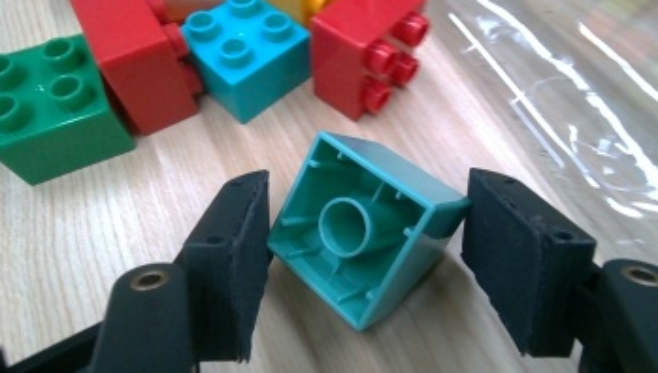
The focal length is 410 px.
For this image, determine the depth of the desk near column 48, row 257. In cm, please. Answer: The depth is 11.3 cm.
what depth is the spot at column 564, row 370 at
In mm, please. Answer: Roughly 100 mm from the viewpoint.
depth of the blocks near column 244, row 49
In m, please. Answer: 0.118 m, roughly.
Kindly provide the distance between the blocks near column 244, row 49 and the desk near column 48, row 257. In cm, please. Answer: I get 7.9 cm.
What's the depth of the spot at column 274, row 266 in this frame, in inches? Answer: Depth: 4.1 in.
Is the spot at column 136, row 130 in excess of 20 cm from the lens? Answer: Nope.
